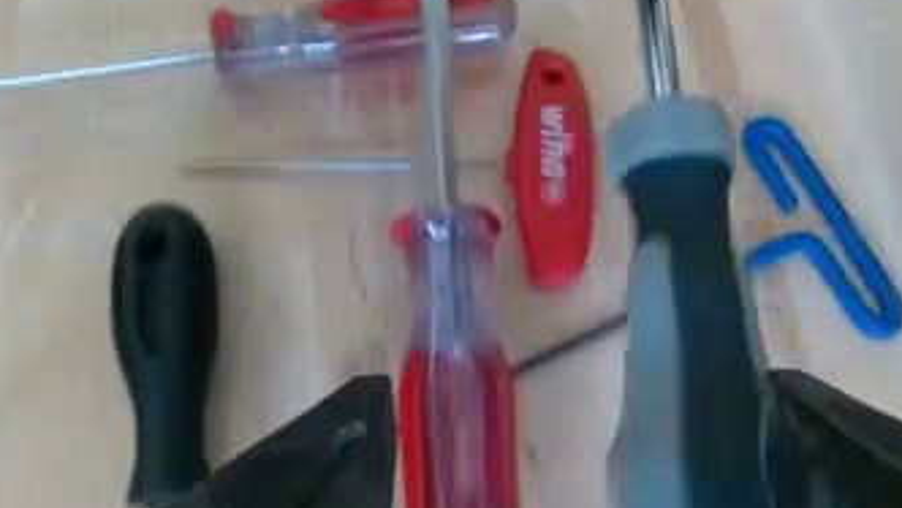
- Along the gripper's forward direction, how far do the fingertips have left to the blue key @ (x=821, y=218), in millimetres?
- Close to 167 millimetres.
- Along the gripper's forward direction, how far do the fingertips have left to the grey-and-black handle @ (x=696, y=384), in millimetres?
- Close to 11 millimetres.
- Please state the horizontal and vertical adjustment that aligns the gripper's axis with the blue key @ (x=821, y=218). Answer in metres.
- It's 0.092 metres to the right and 0.027 metres down.
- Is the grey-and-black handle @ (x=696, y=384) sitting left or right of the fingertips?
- The answer is right.
